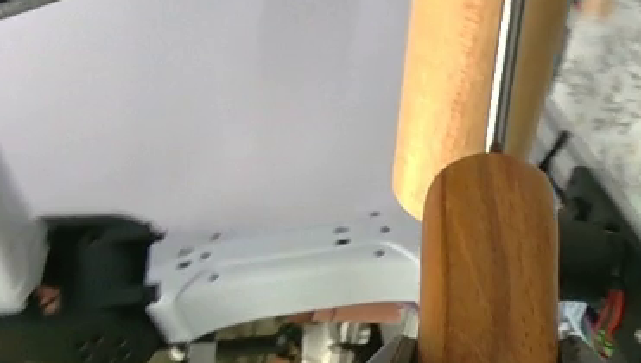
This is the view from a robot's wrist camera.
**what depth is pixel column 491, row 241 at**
13.5 cm

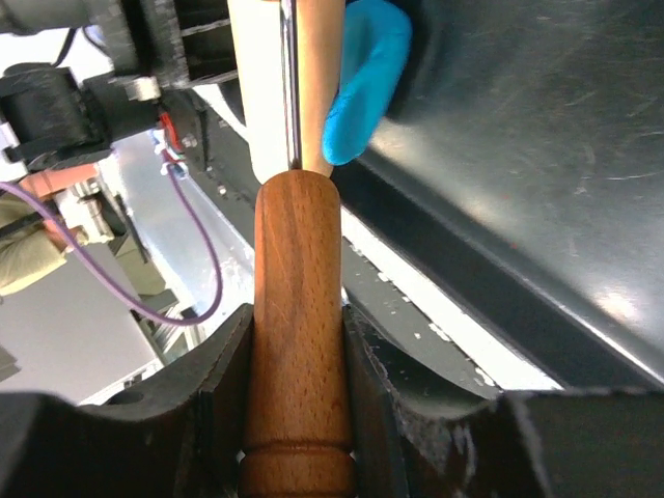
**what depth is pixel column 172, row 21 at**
16.8 cm

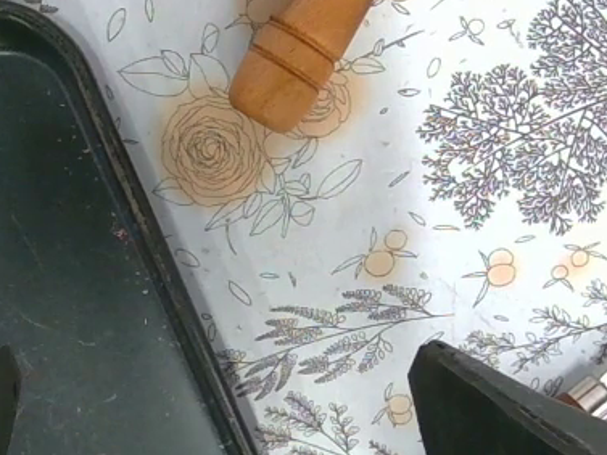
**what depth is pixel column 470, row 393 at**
11.9 cm

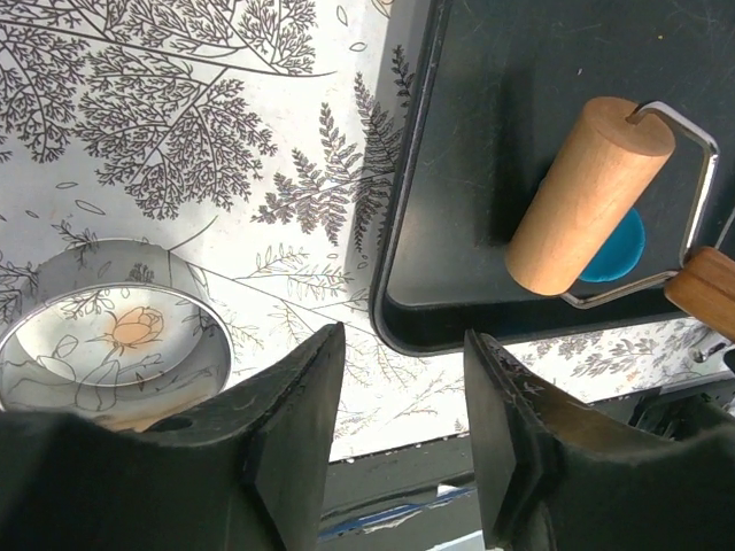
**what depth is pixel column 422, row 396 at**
30.2 cm

